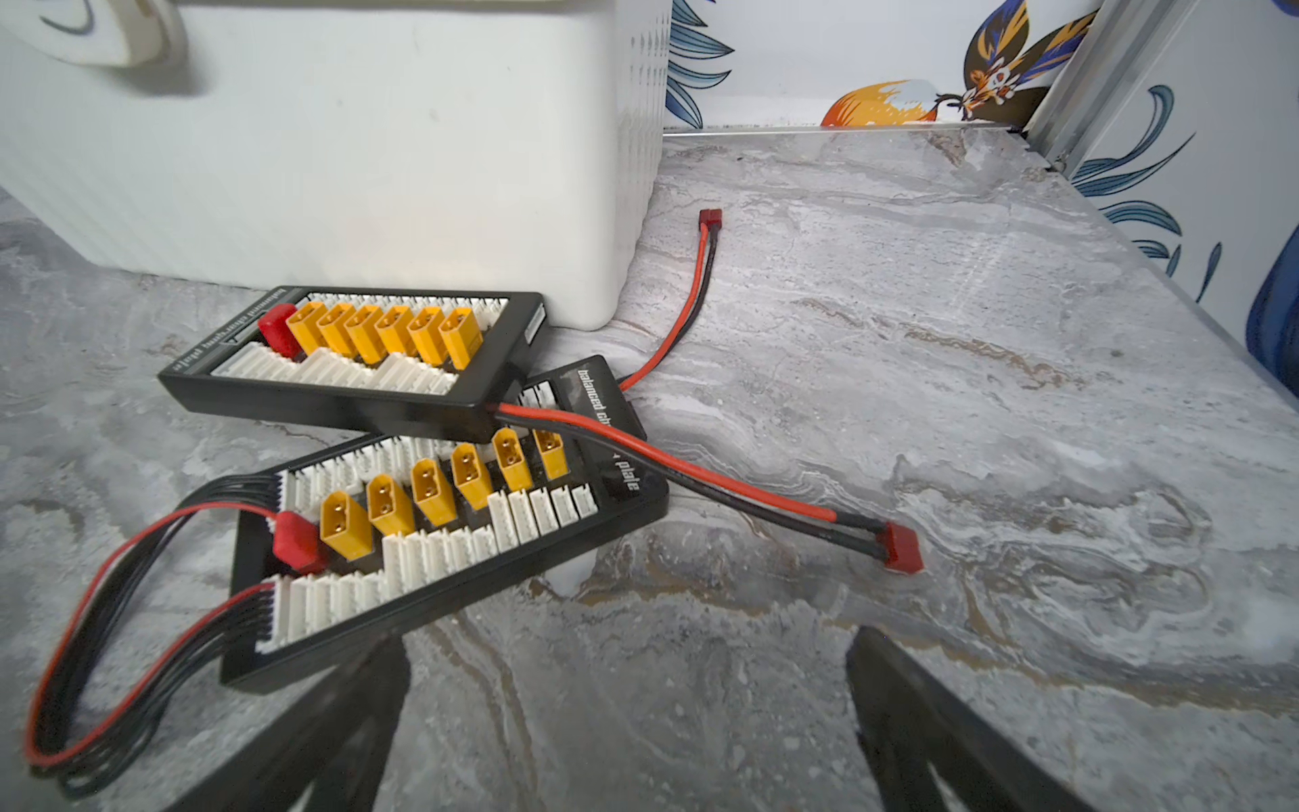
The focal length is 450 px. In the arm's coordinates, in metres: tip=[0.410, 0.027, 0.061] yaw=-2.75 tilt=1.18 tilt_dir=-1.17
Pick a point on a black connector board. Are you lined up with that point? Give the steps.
Black connector board: at (394, 393)
Going straight down, the gripper lands at: (634, 702)
Offset right in the picture ≈ -0.084 m
Offset up in the picture ≈ 0.080 m
Picture right, in the arm's axes = (cos(yaw), sin(yaw)) = (cos(-2.75), sin(-2.75)) = (-0.924, -0.382)
Picture up, in the arm's axes = (-sin(yaw), cos(yaw)) = (0.382, -0.924)
Move = offset right × picture right + offset up × picture up = -0.084 × (-0.924, -0.382) + 0.080 × (0.382, -0.924) = (0.108, -0.042) m
Target = tip + move = (0.410, 0.027) + (0.108, -0.042) = (0.518, -0.015) m
Distance to move = √(0.108² + (-0.042)²) = 0.116 m
Lined up (within 0.02 m)? 0.116 ≥ 0.02, so no
